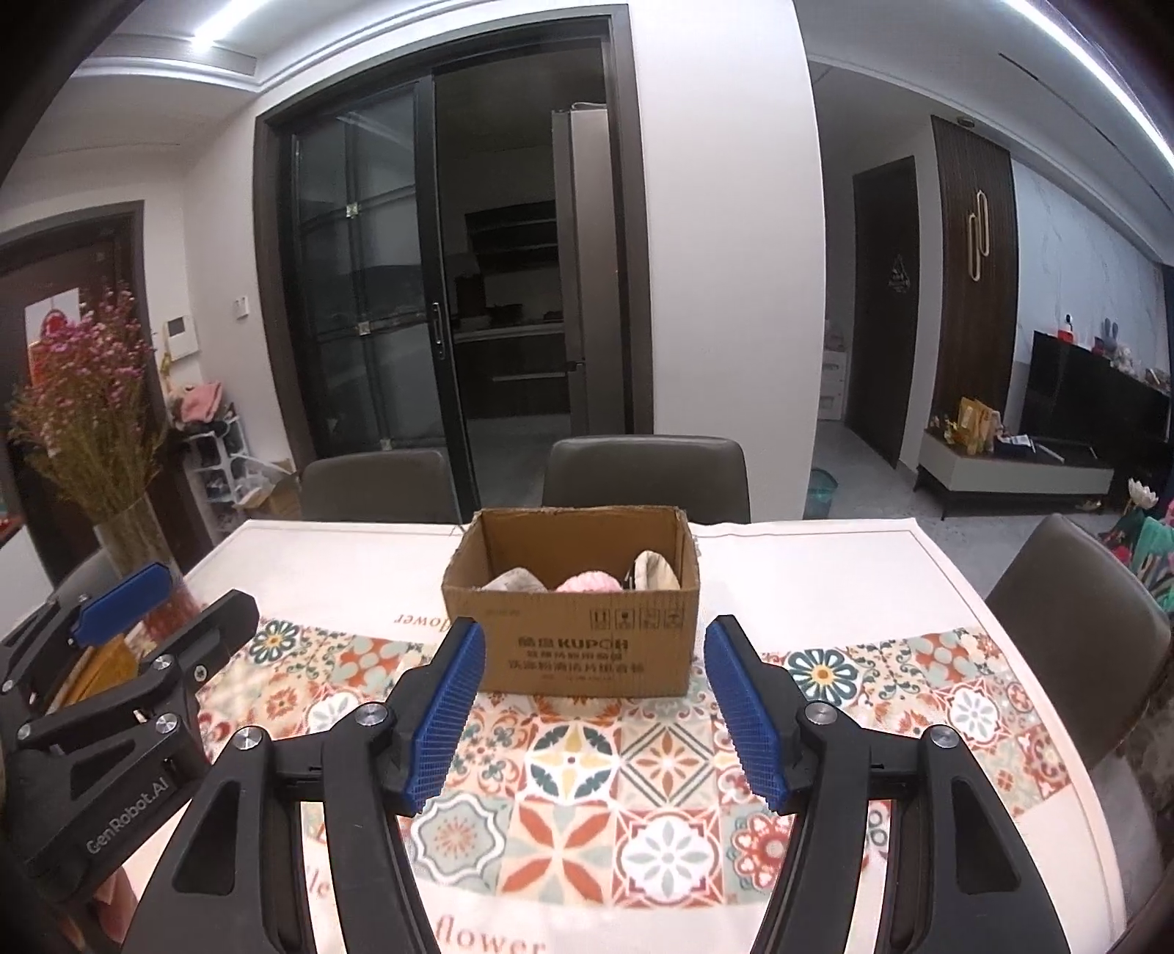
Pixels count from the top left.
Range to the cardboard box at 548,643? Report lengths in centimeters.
About 40.7 cm from the camera.
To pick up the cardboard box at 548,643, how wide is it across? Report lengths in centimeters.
Around 22.4 cm, I'd say.
